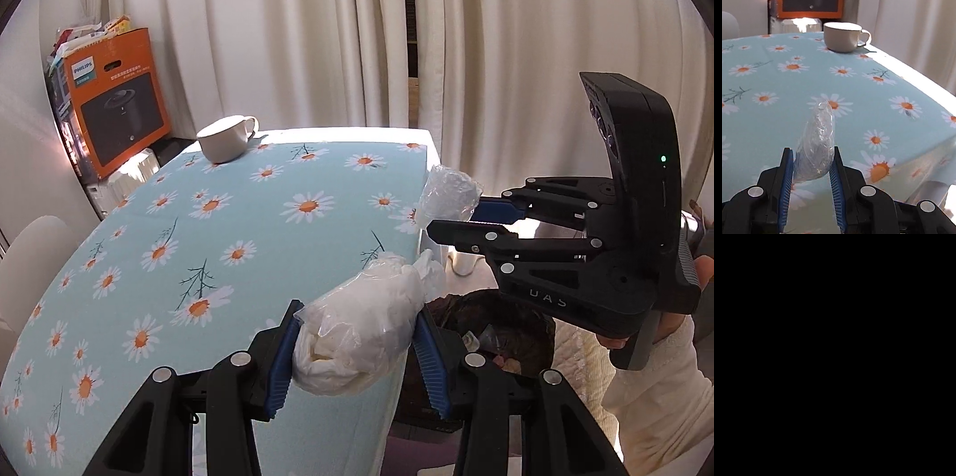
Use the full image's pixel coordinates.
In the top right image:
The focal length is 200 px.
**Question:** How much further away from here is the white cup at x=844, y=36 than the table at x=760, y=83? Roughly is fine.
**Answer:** ~0.15 meters

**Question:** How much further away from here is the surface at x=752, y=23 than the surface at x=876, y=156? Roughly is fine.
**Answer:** ~0.95 meters

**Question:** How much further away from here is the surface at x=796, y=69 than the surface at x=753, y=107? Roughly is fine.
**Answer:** ~0.12 meters

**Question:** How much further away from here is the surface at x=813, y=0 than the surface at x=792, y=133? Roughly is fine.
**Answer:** ~0.81 meters

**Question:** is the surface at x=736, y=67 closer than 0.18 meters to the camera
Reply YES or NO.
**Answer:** NO

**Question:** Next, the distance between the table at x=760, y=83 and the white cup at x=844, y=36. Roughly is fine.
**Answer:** ~0.26 meters

